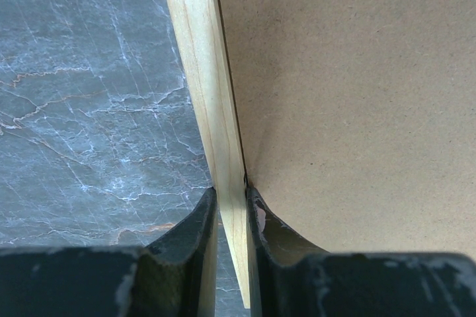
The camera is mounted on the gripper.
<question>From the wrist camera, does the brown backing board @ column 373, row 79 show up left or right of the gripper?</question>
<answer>right</answer>
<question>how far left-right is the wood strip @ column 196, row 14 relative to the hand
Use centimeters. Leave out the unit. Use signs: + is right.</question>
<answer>-1.3</answer>
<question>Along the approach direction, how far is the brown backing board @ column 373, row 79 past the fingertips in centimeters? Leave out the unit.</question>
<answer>1.7</answer>
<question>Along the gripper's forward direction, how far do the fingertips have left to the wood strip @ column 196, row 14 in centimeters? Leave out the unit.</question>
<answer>2.5</answer>
